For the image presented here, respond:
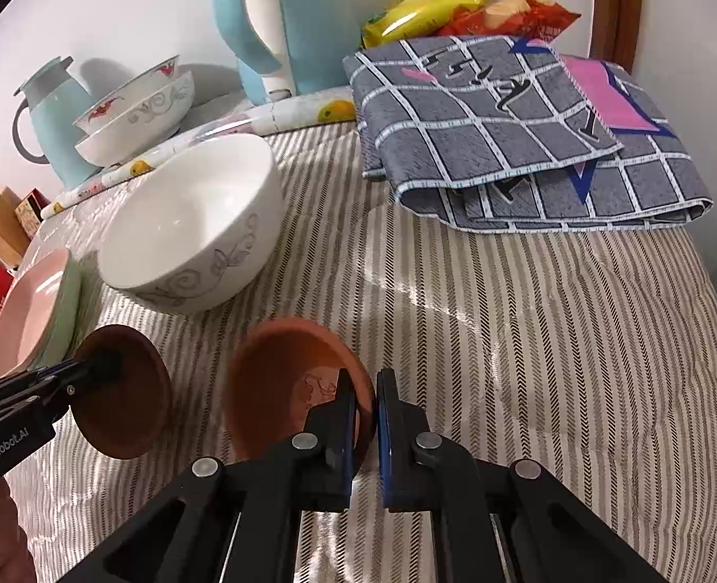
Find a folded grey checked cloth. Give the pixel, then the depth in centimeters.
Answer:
(527, 140), 16.3 centimeters

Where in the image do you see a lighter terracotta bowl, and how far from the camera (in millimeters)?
[282,383], 127 millimeters

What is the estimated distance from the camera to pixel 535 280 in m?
0.15

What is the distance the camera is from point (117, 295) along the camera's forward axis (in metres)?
0.21

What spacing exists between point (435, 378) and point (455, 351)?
1.6 cm

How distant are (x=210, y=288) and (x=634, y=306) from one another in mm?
229

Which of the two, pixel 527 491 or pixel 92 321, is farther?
pixel 92 321

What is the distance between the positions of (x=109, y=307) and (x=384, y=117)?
0.820ft

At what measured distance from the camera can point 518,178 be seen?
0.565 ft

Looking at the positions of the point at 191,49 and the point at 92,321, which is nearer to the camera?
the point at 92,321

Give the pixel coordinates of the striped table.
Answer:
(542,357)

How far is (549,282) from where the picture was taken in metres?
0.15

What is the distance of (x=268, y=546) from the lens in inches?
1.71

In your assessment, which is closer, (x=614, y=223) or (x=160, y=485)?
(x=160, y=485)

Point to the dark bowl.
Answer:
(120,389)

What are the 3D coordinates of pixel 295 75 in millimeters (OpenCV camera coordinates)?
(-62, -208, 253)

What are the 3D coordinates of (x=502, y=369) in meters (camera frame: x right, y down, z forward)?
(0.067, 0.036, 0.136)

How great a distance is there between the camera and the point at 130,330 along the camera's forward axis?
0.14m

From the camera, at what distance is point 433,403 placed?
134mm

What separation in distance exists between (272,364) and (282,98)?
258 millimetres

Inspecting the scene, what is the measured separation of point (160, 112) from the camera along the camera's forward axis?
283mm
